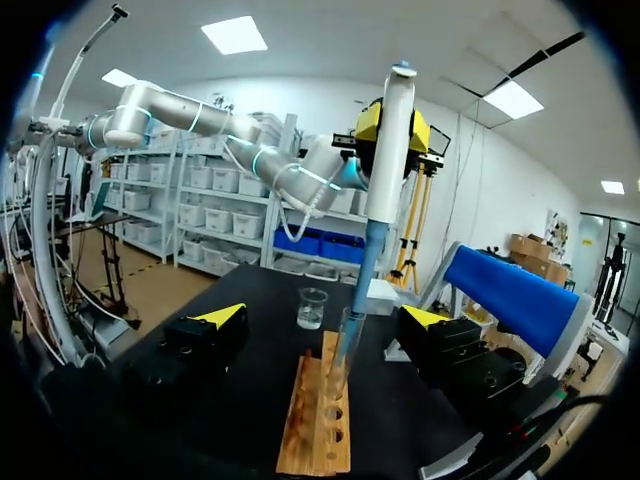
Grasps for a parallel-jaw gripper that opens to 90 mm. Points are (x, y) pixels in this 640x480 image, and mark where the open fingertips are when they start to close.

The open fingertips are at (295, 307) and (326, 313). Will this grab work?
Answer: Yes

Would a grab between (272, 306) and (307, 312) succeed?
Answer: No

